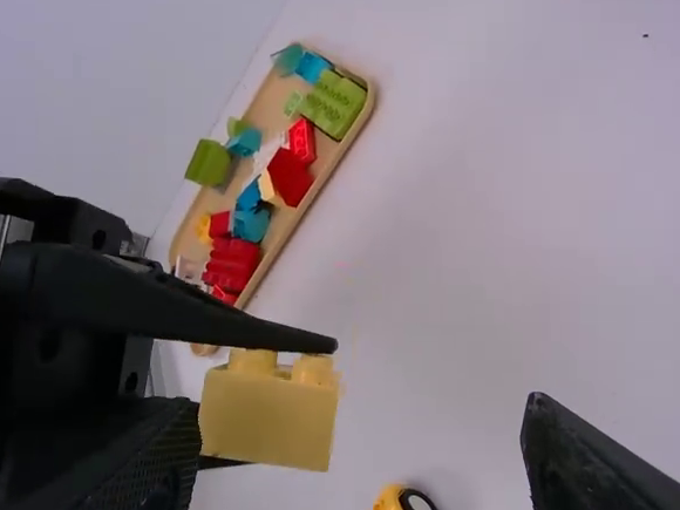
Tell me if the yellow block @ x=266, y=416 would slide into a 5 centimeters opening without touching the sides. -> yep
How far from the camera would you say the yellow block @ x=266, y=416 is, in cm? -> about 11.2 centimeters
